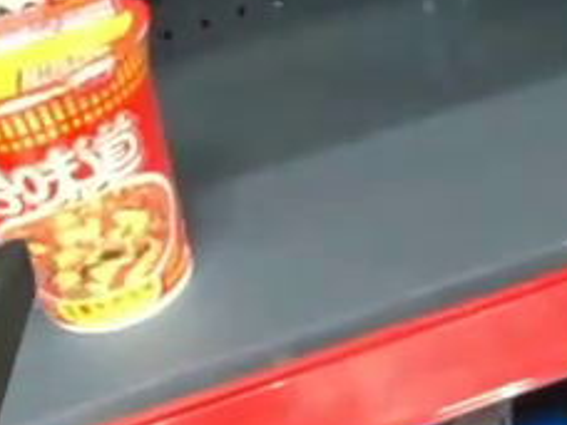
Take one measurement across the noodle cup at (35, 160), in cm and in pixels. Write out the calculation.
Actual size ≈ 11.5 cm
Endpoints: (11, 18), (64, 326)
Size in the image = √((64 − 11)² + (326 − 18)²) = 313 px
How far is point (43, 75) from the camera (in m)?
0.25
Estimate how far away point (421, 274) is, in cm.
31.2
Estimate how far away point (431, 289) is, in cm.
30.6
